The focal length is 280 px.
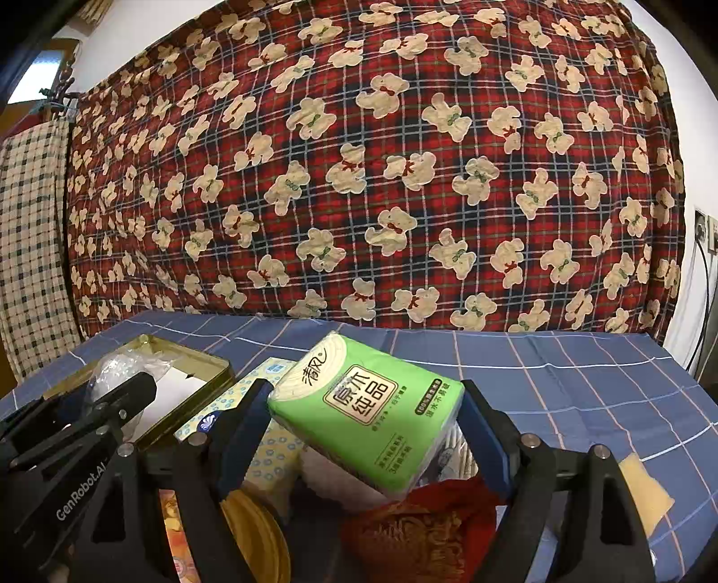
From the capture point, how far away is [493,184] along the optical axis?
1.102ft

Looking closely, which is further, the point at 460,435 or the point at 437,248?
the point at 437,248

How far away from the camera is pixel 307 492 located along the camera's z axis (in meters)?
0.149

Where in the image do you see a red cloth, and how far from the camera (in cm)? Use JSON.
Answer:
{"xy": [426, 528], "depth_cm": 8.9}

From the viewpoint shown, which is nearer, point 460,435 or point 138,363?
point 460,435

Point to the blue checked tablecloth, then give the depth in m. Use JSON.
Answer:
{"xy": [583, 381], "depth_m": 0.255}

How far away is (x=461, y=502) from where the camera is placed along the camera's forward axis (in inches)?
3.62

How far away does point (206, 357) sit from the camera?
256mm

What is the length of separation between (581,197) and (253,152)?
0.521m

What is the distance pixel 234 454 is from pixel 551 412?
0.931ft

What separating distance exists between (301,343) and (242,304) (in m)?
0.168

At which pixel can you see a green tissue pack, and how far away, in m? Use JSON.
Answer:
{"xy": [366, 414], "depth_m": 0.092}

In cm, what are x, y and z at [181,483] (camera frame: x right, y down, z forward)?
(-4.7, 4.5, 4.9)

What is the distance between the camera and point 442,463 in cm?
16.0

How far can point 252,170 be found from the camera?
0.365 m

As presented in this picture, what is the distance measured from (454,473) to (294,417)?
0.115 meters

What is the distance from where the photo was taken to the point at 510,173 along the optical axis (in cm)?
32.5

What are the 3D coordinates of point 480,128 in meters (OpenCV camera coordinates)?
(0.168, -0.256, 0.304)

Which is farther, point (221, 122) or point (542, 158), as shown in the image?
point (221, 122)

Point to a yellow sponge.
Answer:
[646,493]

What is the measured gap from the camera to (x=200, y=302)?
49.7cm

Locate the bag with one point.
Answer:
(112,366)
